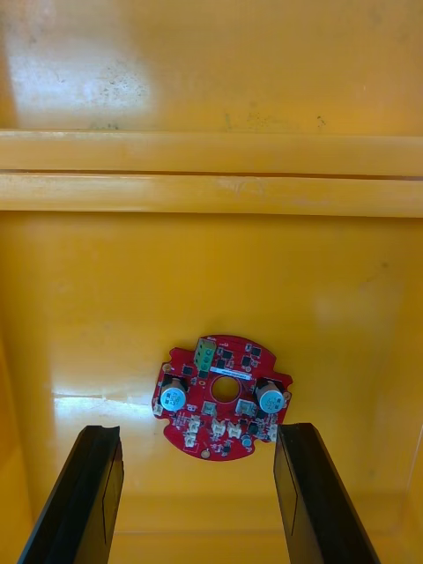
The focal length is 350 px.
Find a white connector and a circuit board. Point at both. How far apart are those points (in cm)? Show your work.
White connector: pixel (233, 432), depth ≈ 23.2 cm
Circuit board: pixel (220, 398), depth ≈ 23.7 cm
Offset across the image ≈ 2.3 cm
Depth offset = 23.7 - 23.2 = 0.5 cm
Straight-line distance = √(offset across the image² + depth offset²) = √(2.3² + 0.5²) = 2.4 cm
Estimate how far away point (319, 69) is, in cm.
18.4
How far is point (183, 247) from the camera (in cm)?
21.2
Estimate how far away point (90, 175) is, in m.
0.14
